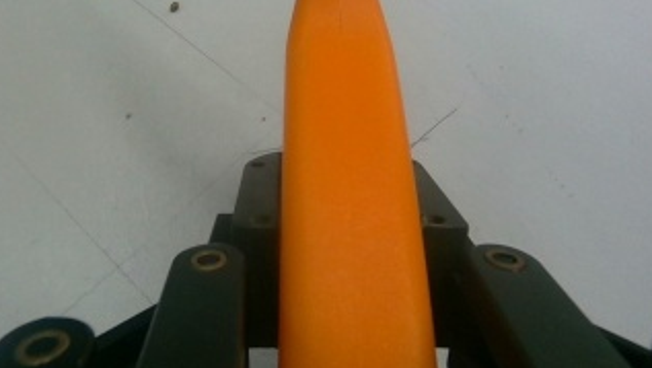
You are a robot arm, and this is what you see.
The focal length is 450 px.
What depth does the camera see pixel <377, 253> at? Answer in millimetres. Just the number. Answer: 73
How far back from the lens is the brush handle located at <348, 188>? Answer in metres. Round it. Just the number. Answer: 0.08
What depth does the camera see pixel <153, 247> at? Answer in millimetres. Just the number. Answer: 167
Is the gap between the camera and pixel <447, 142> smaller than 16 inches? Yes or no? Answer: yes
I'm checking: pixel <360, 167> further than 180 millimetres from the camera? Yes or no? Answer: no
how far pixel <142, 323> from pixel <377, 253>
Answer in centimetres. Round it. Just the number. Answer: 4
